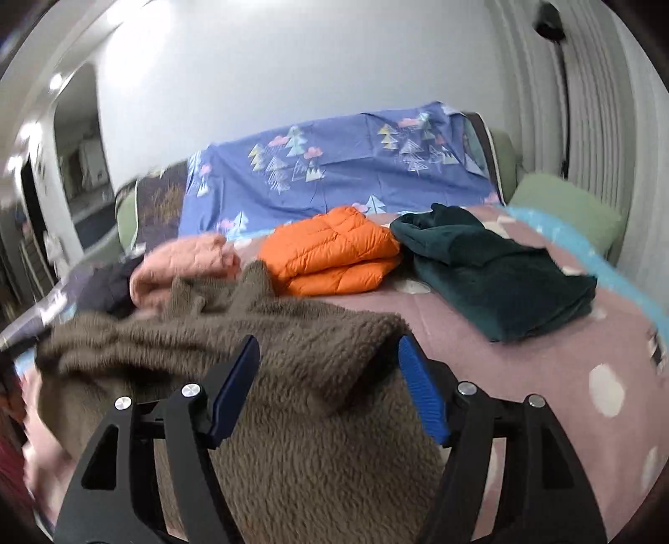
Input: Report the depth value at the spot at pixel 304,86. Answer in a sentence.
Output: From the lens, the spot at pixel 304,86 is about 1023 millimeters away.
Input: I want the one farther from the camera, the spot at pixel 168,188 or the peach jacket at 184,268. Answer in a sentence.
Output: Of the spot at pixel 168,188 and the peach jacket at 184,268, the more distant from the viewpoint is the spot at pixel 168,188.
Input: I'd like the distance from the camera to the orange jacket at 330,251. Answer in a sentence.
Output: The distance between the camera and the orange jacket at 330,251 comes out to 420 millimeters.
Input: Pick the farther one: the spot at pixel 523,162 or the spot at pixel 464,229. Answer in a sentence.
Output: Out of the spot at pixel 523,162 and the spot at pixel 464,229, the one further from the camera is the spot at pixel 523,162.
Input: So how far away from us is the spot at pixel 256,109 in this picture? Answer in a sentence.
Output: The spot at pixel 256,109 lies at roughly 1077 millimeters from the camera.
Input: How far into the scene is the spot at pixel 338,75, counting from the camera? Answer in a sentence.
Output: Measured from the camera, the spot at pixel 338,75 is 991 millimeters away.
